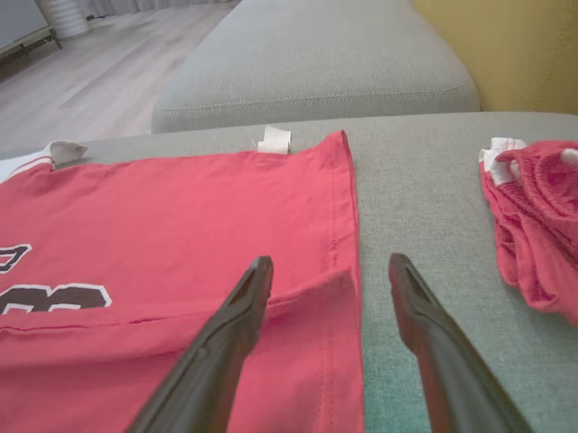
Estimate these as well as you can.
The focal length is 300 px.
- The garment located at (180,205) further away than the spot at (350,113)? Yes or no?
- No
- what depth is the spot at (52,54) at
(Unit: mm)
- 2453 millimetres
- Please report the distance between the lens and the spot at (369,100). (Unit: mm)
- 447 millimetres
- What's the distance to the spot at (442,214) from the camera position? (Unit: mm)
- 189 millimetres
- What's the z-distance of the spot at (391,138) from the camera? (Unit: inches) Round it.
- 11 inches
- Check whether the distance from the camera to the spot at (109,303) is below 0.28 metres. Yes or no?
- Yes
